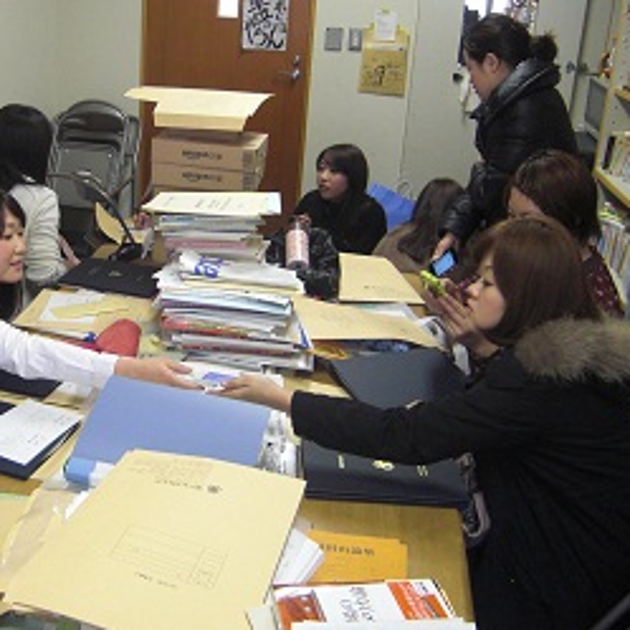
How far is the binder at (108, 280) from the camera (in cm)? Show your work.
Endpoints: (59, 279), (157, 292)
True size ~ 29.0 cm
Size in pixels = sqrt((157 - 59)**2 + (292 - 279)**2) = 99 px
Focal length ~ 900 px
Depth = focal length * true size / size in pixels = 900 * 29.0 / 99 = 263.6 cm
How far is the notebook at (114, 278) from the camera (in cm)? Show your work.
Endpoints: (59, 279), (157, 292)
True size ~ 29.0 cm
Size in pixels = sqrt((157 - 59)**2 + (292 - 279)**2) = 99 px
Depth = focal length * true size / size in pixels = 900 * 29.0 / 99 = 263.6 cm
